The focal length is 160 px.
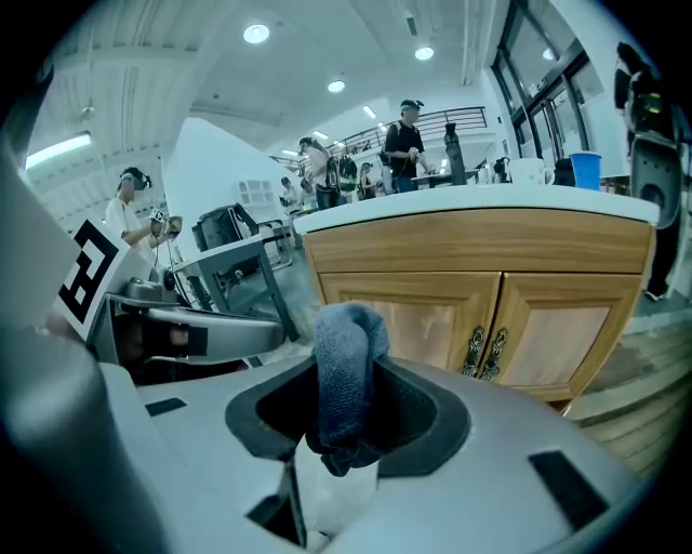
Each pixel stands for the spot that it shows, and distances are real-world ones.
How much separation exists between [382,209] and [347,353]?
173 mm

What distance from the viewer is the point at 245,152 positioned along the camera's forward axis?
2.986 metres

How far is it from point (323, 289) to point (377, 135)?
603.1 centimetres

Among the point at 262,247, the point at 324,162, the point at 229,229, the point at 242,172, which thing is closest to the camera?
the point at 262,247

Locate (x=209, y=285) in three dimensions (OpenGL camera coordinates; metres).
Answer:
(-0.679, -0.042, -0.666)

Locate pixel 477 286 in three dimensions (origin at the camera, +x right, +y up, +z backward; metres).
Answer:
(0.160, -0.012, -0.171)

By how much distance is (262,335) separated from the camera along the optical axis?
113 mm

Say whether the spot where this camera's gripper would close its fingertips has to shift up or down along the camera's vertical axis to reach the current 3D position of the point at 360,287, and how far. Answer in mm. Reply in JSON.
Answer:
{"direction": "up", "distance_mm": 36}

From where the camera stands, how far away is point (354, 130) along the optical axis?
4.351 m

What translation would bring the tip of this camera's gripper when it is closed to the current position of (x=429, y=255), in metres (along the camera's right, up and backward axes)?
(0.108, 0.078, -0.081)

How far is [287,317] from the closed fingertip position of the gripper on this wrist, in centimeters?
109.3

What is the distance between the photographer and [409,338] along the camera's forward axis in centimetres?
25.7

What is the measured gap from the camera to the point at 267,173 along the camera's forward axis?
353.3cm

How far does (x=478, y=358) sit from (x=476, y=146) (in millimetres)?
6131

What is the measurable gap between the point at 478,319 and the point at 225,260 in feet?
3.235

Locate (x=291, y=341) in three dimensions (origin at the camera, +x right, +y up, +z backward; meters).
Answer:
(-0.415, -0.482, -1.136)

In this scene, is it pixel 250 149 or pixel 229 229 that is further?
pixel 250 149

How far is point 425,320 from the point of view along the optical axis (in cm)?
23.1

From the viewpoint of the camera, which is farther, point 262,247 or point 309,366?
point 262,247

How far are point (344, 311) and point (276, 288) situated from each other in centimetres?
102.9

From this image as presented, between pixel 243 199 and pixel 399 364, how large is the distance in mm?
4081

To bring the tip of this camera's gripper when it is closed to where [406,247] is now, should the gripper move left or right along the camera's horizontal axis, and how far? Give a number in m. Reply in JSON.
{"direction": "right", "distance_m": 0.081}

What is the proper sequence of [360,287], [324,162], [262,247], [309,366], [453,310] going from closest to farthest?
1. [309,366]
2. [453,310]
3. [360,287]
4. [262,247]
5. [324,162]

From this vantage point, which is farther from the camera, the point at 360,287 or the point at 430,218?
the point at 360,287

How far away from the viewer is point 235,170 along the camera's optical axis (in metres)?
2.795

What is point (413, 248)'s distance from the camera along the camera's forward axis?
194 millimetres

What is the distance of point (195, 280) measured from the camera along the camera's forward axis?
0.994 meters
